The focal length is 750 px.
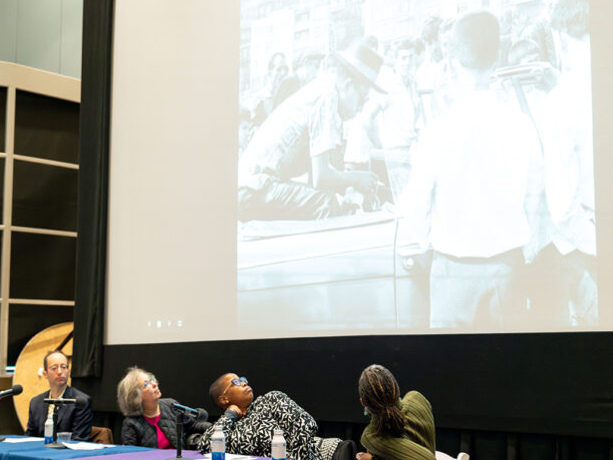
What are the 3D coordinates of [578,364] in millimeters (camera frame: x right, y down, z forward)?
(1393, 689, 3820)

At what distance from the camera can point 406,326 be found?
4.46m

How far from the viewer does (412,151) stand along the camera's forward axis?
449cm

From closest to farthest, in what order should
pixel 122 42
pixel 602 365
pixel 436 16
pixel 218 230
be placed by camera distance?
pixel 602 365, pixel 436 16, pixel 218 230, pixel 122 42

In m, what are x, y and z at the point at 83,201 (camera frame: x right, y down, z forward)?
(-1.96, -0.25, 6.59)

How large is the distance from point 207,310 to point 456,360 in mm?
2048

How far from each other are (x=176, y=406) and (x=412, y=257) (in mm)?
1705

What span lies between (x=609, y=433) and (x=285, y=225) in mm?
2387

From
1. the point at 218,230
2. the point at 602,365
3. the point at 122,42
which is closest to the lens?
the point at 602,365

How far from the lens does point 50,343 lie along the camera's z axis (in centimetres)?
675

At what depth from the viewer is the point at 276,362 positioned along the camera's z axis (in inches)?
198

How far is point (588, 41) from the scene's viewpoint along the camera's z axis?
12.9ft

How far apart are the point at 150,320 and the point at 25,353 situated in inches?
53.7

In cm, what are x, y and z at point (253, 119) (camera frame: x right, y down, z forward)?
(-38, -80, 541)

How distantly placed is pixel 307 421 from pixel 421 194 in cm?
148

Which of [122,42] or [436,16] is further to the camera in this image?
[122,42]

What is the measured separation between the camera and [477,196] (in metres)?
4.22

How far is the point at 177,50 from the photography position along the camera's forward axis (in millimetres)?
6093

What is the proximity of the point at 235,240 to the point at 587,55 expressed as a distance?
105 inches

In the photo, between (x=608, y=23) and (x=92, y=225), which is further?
(x=92, y=225)

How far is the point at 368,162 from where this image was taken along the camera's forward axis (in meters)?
4.69

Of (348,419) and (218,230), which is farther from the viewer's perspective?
(218,230)

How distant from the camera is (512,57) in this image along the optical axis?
4.17m
